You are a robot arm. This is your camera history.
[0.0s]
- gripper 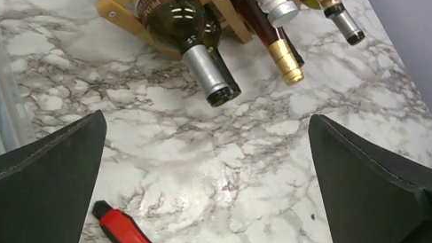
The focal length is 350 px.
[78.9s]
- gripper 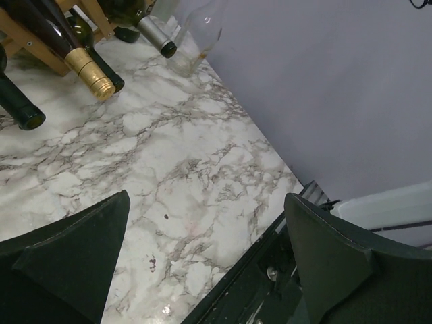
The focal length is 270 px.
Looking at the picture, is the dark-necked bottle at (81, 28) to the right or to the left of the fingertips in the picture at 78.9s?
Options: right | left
left
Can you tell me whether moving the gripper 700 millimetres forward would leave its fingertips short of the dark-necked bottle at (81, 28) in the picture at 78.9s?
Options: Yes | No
No
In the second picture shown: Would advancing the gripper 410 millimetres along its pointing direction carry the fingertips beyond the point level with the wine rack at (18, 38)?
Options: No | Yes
Yes
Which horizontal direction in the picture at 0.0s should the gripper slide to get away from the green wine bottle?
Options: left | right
right
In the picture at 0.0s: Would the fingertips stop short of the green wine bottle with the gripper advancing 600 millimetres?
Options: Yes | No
No
